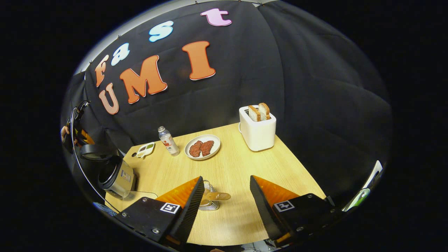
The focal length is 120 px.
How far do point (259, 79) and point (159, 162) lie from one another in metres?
0.843

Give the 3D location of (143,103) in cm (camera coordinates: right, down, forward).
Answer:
(-57.0, -20.2, 62.1)

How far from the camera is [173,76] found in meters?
0.569

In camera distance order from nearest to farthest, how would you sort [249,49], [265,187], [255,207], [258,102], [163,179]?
[265,187]
[255,207]
[163,179]
[249,49]
[258,102]

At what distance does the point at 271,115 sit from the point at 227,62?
0.450 metres

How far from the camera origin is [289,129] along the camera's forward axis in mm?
757

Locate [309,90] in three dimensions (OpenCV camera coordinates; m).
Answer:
(0.502, -0.252, 0.497)

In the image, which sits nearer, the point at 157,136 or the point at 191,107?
the point at 191,107

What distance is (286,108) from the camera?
2.371 feet

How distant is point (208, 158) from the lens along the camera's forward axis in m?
0.512

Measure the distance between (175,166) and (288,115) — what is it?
0.822 m

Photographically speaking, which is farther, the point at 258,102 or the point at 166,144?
the point at 258,102

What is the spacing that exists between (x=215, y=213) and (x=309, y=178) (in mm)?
341

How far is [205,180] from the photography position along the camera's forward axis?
0.287 meters

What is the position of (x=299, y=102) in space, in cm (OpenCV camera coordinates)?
(48.7, -19.4, 59.4)

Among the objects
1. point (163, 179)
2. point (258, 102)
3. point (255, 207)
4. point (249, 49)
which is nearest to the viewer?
point (255, 207)

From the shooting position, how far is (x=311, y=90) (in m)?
0.475

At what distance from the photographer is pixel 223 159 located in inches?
19.15

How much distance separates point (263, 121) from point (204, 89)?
43.8cm

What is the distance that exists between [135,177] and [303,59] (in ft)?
4.090

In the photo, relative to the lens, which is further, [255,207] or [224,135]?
[224,135]

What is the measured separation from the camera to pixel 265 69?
1.990 ft

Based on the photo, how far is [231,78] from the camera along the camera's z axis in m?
0.628
